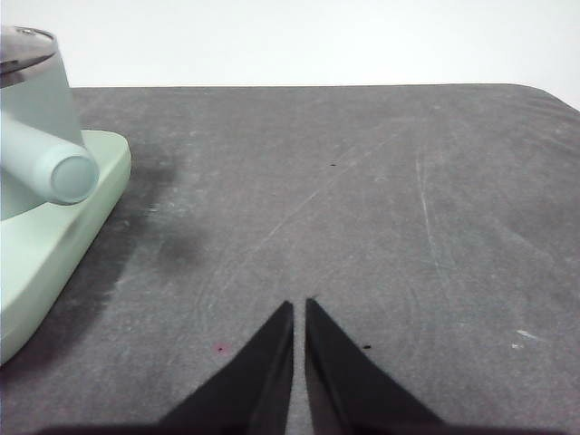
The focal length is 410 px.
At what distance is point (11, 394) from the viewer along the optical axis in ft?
0.728

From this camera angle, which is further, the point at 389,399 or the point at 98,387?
the point at 98,387

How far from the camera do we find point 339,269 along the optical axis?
308 millimetres

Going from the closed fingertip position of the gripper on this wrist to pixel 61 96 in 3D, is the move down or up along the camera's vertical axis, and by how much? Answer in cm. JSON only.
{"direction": "up", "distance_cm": 11.2}

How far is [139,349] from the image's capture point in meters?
0.248

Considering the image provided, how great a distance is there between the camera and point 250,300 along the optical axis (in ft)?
0.924

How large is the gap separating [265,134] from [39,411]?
0.378 metres

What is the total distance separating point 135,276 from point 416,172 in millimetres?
295

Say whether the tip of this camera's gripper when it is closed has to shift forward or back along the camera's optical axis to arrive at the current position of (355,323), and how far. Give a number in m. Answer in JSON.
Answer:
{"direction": "forward", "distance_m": 0.142}

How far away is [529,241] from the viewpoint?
1.112 feet

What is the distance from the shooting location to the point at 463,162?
1.492 ft

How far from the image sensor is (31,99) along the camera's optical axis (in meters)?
0.254

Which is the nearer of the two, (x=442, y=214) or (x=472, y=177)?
(x=442, y=214)

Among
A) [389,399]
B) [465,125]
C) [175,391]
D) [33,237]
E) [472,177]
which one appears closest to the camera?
[389,399]

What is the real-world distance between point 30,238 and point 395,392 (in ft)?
0.817

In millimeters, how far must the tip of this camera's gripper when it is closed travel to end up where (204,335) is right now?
153

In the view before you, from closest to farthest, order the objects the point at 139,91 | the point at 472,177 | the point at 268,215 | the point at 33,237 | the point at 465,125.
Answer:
the point at 33,237 < the point at 268,215 < the point at 472,177 < the point at 465,125 < the point at 139,91

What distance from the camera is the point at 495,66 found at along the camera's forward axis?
671 mm

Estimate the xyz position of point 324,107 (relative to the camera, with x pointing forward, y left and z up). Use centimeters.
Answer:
(60.2, -4.0, 16.1)

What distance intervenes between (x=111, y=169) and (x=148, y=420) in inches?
7.65

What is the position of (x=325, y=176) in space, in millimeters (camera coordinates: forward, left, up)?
(427, -30, 42)

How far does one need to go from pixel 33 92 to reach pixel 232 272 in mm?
173

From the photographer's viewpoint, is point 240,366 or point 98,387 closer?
point 240,366

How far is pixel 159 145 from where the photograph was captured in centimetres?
48.6

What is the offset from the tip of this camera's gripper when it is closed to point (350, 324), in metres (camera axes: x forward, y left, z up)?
(0.142, -0.033, -0.041)

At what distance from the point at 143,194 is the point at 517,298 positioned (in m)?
0.329

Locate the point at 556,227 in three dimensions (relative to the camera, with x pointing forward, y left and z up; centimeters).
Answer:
(35.5, -22.4, -0.9)
